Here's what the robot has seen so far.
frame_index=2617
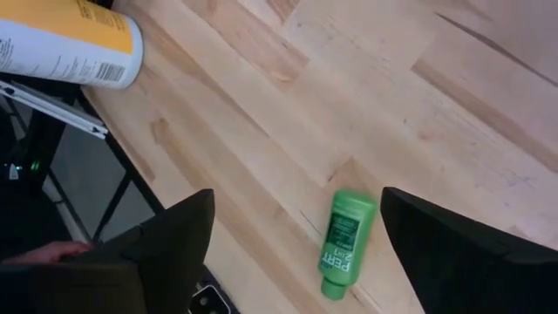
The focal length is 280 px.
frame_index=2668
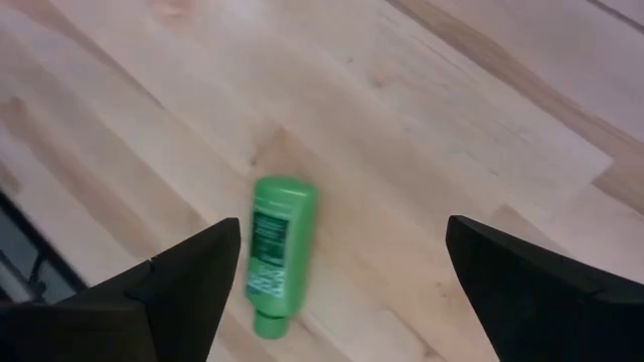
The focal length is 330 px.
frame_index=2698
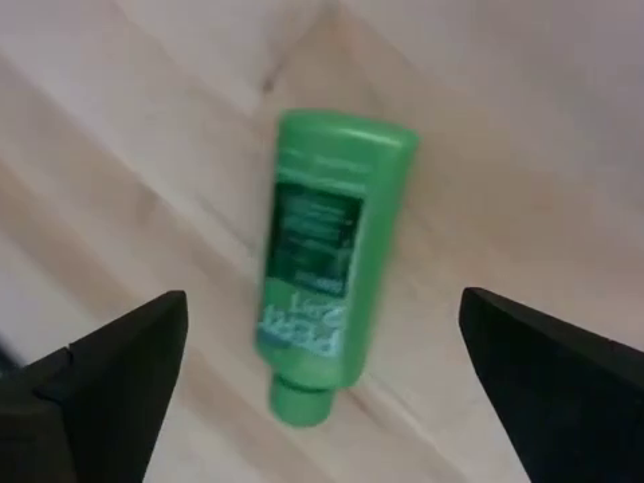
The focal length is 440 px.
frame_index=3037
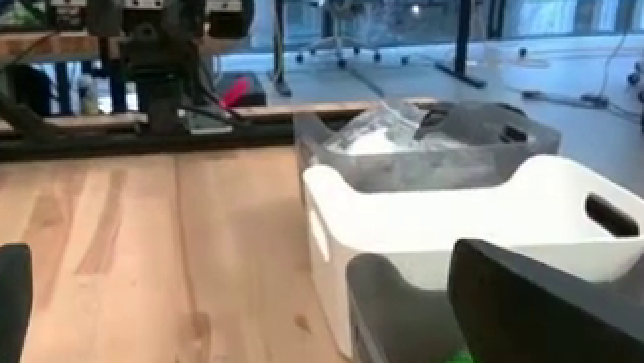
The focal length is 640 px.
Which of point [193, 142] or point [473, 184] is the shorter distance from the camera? Comparing point [193, 142] with point [473, 184], the nearer to the camera is point [473, 184].
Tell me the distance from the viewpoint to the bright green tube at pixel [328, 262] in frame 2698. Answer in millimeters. The distance from the camera to the bright green tube at pixel [328, 262] in frame 2698 is 117 millimetres.
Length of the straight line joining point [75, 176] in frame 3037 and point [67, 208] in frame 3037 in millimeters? As the crow flies, point [75, 176] in frame 3037 to point [67, 208] in frame 3037 is 89 millimetres.
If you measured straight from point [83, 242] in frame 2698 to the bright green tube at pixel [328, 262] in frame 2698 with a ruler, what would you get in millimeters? A straight line from point [83, 242] in frame 2698 to the bright green tube at pixel [328, 262] in frame 2698 would be 123 millimetres long.
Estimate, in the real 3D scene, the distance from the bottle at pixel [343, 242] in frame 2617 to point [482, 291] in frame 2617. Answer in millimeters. The segment joining the bottle at pixel [343, 242] in frame 2617 and point [482, 291] in frame 2617 has a length of 189 millimetres.
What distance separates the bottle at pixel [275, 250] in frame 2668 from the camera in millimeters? The distance from the camera to the bottle at pixel [275, 250] in frame 2668 is 184 millimetres.
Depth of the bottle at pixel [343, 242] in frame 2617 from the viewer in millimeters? The bottle at pixel [343, 242] in frame 2617 is at a depth of 246 millimetres.
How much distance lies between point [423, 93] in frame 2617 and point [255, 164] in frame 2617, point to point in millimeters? Point [423, 93] in frame 2617 and point [255, 164] in frame 2617 are 178 millimetres apart.
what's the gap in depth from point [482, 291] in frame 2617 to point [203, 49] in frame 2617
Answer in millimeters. The extra depth of point [203, 49] in frame 2617 over point [482, 291] in frame 2617 is 286 millimetres.
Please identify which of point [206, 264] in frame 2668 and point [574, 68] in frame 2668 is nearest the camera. Between point [574, 68] in frame 2668 and point [206, 264] in frame 2668, the nearer to the camera turns out to be point [206, 264] in frame 2668.
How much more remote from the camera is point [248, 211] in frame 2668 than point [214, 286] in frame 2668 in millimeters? The front-to-back separation from point [214, 286] in frame 2668 back to point [248, 211] in frame 2668 is 133 millimetres.
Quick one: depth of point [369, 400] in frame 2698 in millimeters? Relative to the camera, point [369, 400] in frame 2698 sits at a depth of 158 millimetres.
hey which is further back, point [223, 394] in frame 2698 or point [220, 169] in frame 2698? Out of point [223, 394] in frame 2698 and point [220, 169] in frame 2698, the one further from the camera is point [223, 394] in frame 2698.
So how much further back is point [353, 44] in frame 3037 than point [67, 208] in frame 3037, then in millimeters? Behind point [67, 208] in frame 3037, at a greater camera distance, sits point [353, 44] in frame 3037, by 4234 millimetres.
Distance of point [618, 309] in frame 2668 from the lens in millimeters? From the look of it, point [618, 309] in frame 2668 is 53 millimetres from the camera.
